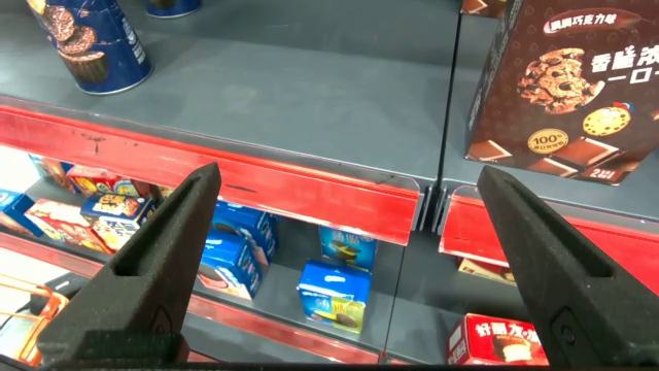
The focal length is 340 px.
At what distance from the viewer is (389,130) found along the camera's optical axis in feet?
0.823

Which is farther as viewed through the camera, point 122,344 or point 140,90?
point 140,90

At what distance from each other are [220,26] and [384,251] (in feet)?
1.519

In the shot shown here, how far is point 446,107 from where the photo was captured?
0.265m

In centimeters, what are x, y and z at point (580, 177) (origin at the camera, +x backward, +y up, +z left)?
(-20.7, 0.5, -15.7)

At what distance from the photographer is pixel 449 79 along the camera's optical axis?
0.945ft

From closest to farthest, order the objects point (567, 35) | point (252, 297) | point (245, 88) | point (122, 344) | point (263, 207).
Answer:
point (122, 344) → point (567, 35) → point (263, 207) → point (245, 88) → point (252, 297)

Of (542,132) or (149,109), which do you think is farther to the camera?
(149,109)

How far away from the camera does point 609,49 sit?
15.2 cm

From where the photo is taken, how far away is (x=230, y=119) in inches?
10.59

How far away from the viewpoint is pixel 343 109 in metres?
0.269

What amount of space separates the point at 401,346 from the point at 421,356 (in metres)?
0.033

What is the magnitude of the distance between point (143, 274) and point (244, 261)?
0.501m

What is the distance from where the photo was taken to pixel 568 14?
0.147 m

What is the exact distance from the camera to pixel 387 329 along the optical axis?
1.823ft

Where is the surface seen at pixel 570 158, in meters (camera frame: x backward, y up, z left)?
(-0.199, 0.016, -0.145)

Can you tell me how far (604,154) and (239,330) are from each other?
2.146 ft

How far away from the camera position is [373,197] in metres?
0.226

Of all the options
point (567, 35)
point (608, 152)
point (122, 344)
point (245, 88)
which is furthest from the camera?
point (245, 88)

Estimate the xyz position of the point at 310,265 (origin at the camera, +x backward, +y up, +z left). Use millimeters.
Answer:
(-489, -116, 25)

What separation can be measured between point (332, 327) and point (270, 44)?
441 mm

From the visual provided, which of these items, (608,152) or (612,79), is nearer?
(612,79)
